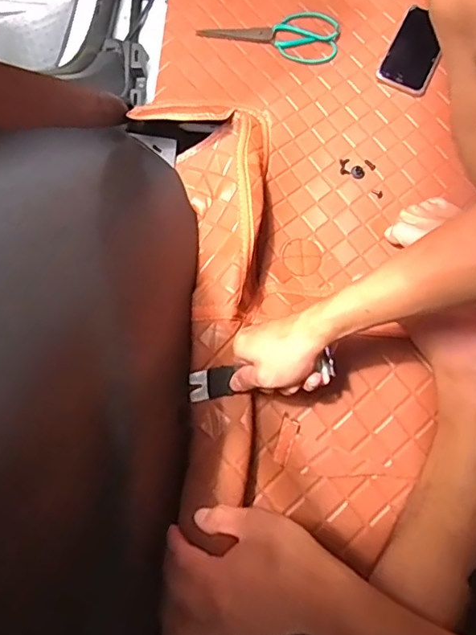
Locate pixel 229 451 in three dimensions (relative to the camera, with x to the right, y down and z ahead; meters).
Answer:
(-0.006, 0.129, 0.593)

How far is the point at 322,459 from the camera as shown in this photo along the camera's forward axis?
0.614 m

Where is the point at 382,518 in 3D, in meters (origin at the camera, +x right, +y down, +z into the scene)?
(0.155, 0.201, 0.610)

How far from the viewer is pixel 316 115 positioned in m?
0.741

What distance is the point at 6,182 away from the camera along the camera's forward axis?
0.447 meters

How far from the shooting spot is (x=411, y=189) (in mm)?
724

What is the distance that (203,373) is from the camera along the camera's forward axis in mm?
616

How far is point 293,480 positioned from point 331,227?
0.322 metres

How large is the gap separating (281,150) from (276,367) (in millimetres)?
352

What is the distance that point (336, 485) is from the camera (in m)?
0.614

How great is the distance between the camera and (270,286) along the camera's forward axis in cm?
69.1

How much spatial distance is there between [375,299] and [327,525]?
0.264 meters

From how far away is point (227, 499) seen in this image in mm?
570

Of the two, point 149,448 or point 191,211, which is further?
point 191,211

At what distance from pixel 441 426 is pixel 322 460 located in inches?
5.19

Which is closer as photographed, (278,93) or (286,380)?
(286,380)

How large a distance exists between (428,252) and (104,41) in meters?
0.643

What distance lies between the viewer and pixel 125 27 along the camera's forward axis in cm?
82.5

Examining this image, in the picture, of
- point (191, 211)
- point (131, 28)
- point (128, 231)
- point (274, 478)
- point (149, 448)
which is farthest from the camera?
point (131, 28)

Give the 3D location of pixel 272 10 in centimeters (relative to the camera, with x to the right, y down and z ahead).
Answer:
(5.4, -49.4, 76.6)

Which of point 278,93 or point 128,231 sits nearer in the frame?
point 128,231

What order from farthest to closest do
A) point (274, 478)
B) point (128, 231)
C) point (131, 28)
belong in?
point (131, 28) → point (274, 478) → point (128, 231)

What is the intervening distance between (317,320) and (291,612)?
0.221m
